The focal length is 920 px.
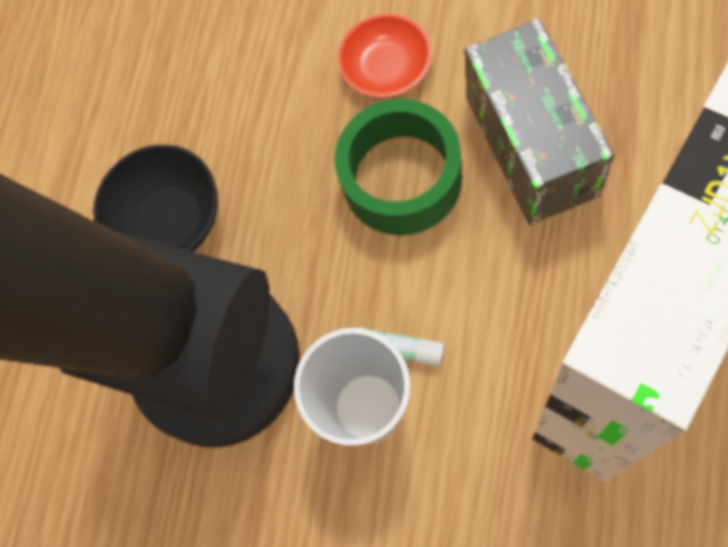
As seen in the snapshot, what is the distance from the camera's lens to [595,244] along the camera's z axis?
28.62 inches

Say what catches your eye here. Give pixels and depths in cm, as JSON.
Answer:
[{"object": "bowl", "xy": [385, 55], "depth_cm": 79.2}, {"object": "box", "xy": [697, 257], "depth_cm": 42.5}]

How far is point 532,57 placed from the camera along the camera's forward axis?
688 mm

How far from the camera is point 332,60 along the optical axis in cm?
80.1

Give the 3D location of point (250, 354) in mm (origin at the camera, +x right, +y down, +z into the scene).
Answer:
(-76, 54, 622)

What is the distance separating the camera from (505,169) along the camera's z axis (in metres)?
0.73

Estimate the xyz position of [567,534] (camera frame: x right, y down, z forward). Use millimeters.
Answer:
(142, 183, 670)

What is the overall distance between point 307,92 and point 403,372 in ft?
0.97

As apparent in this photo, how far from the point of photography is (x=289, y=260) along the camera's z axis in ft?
2.47

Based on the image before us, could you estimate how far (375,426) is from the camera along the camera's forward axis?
703 mm

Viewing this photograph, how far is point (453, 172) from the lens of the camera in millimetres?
706

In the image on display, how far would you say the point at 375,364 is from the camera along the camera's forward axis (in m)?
0.68
